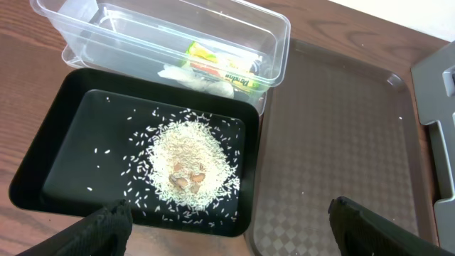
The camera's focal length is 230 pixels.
Query: For a two-finger grasp, how wide is the black tray at (x=102, y=97) in centimetres?
Result: Roughly 16.3 cm.
Query: Determine the length of the black tray at (x=102, y=97). Use centimetres.
Result: Roughly 27.2 cm.
